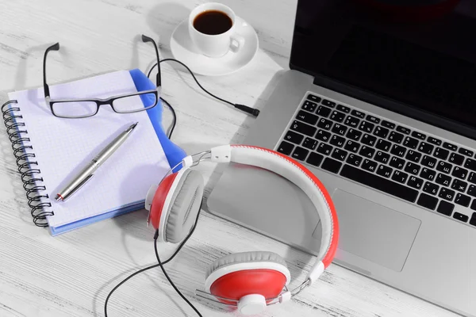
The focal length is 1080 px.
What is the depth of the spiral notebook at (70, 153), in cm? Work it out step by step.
Edges: (27, 196), (183, 150)
Actual span across the view ≈ 19.5 cm
Apparent span = √((183 − 27)² + (196 − 150)²) = 163 px
Distance from the camera = focal length × actual span ÷ apparent span = 1080 × 19.5 ÷ 163 = 129.2 cm
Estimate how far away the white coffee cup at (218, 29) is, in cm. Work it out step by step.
Edges: (215, 2), (215, 57)
Actual span across the view ≈ 7.1 cm
Apparent span = 57 − 2 = 55 px
Distance from the camera = focal length × actual span ÷ apparent span = 1080 × 7.1 ÷ 55 = 139.4 cm
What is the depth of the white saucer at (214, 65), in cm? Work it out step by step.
Edges: (170, 50), (258, 45)
Actual span across the view ≈ 11.4 cm
Apparent span = √((258 − 170)² + (50 − 45)²) = 88 px
Distance from the camera = focal length × actual span ÷ apparent span = 1080 × 11.4 ÷ 88 = 139.9 cm
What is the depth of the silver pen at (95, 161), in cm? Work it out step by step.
Edges: (58, 201), (138, 123)
Actual span across the view ≈ 13.2 cm
Apparent span = √((138 − 58)² + (201 − 123)²) = 112 px
Distance from the camera = focal length × actual span ÷ apparent span = 1080 × 13.2 ÷ 112 = 127.3 cm
